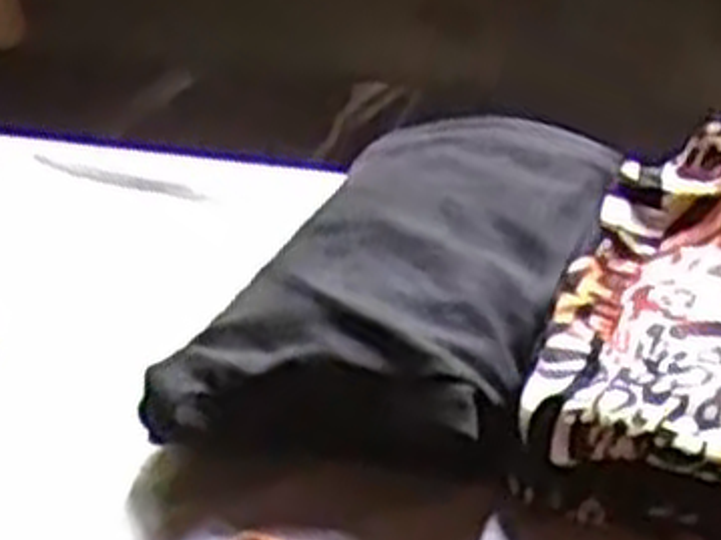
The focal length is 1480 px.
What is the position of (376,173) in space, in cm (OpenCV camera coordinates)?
(0.9, -5.4, 83.3)

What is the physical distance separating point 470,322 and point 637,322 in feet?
0.25

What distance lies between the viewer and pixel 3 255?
1.05 m

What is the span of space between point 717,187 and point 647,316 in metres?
0.14

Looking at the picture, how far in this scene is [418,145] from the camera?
0.86m

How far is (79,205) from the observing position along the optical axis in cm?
102.1

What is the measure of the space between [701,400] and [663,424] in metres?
0.02

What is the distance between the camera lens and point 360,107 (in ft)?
8.35

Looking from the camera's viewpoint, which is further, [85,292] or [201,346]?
[85,292]

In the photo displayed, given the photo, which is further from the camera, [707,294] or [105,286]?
[105,286]

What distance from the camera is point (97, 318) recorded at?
3.448ft

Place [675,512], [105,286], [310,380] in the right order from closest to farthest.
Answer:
[675,512], [310,380], [105,286]

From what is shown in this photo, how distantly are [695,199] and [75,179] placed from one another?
17.34 inches

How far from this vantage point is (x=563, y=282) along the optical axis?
70.3 cm

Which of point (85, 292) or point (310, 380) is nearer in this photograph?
point (310, 380)

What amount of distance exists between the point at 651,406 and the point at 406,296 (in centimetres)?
13.3

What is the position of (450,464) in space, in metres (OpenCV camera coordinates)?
(0.039, 0.085, 0.651)

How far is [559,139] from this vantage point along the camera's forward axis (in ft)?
2.74

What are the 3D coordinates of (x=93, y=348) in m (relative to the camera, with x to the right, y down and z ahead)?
(-0.192, 0.056, 1.062)

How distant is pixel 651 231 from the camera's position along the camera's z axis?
0.77 meters

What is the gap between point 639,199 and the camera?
78.3 centimetres

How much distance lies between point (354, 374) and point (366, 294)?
0.175 feet

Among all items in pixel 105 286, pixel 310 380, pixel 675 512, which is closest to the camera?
pixel 675 512
